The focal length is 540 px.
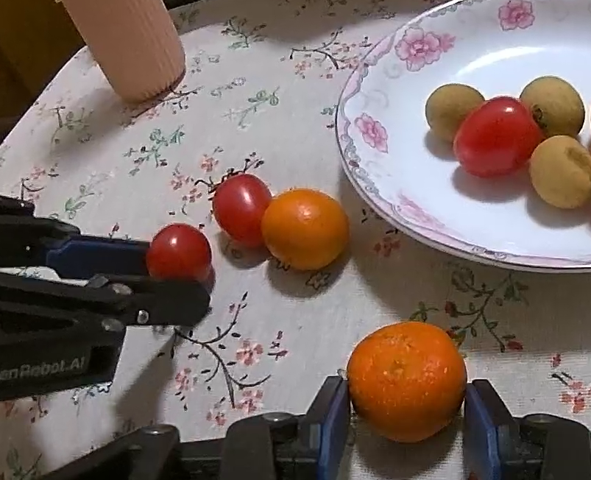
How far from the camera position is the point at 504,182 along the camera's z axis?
0.695ft

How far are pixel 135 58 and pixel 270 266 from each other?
201mm

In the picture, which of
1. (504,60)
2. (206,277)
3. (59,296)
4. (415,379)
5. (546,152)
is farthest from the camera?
(504,60)

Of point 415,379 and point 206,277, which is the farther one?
point 206,277

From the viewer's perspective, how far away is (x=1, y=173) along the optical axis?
15.00 inches

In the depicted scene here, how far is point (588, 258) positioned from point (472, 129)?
0.075 meters

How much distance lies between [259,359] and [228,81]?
0.686 ft

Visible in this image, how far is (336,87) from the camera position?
30.7 centimetres

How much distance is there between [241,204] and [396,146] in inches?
2.82

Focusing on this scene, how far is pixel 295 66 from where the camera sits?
0.336 m

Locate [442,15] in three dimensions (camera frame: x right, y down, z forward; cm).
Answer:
(7.3, -11.9, 26.3)

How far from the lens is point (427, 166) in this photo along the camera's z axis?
0.229m

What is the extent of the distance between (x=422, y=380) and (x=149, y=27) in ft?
0.997

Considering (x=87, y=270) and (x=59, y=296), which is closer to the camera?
(x=59, y=296)

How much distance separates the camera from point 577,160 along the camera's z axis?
6.99 inches

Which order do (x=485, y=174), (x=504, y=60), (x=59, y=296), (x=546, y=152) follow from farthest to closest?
1. (x=504, y=60)
2. (x=485, y=174)
3. (x=546, y=152)
4. (x=59, y=296)

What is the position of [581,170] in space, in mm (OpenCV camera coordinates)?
(101, -26, 177)

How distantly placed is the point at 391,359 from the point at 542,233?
3.62 inches

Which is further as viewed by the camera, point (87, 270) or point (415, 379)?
point (87, 270)

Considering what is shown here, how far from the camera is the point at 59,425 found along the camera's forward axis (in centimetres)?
22.6

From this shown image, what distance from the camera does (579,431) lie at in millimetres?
84

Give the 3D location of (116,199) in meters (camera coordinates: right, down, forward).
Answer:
(-0.106, -0.024, 0.312)

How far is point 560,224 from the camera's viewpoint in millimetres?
189
